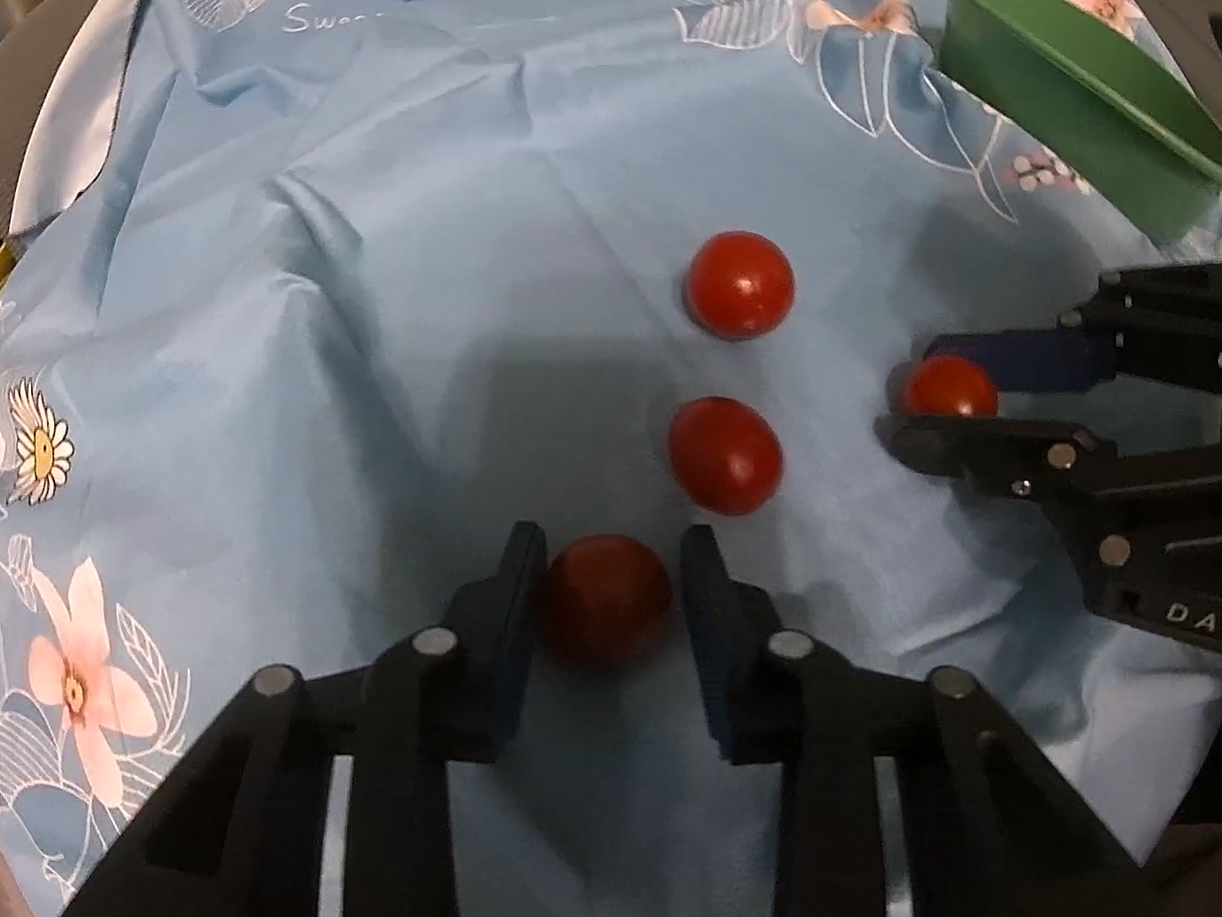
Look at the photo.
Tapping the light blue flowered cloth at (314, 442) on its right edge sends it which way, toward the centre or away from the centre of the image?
Away from the centre
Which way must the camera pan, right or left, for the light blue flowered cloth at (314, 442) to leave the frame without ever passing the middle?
Right
